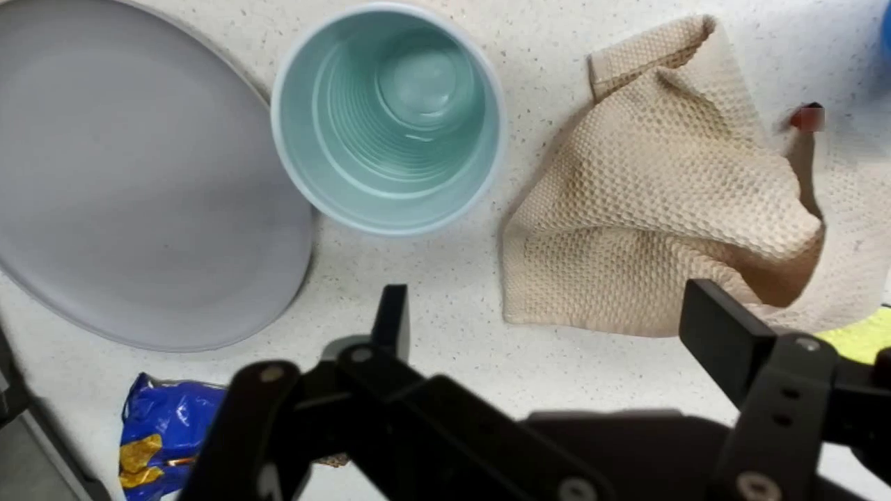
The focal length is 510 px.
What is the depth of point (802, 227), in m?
0.27
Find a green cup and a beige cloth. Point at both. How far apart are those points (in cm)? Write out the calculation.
Green cup: pixel (391, 115), depth ~ 30.1 cm
Beige cloth: pixel (663, 204), depth ~ 28.1 cm
Gap across the image ~ 16.1 cm
Depth gap = 30.1 - 28.1 = 2.0 cm
Distance = sqrt(gap across the image**2 + depth gap**2) = sqrt(16.1**2 + 2.0**2) = 16.2 cm
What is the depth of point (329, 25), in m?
0.19
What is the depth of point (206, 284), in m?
0.39
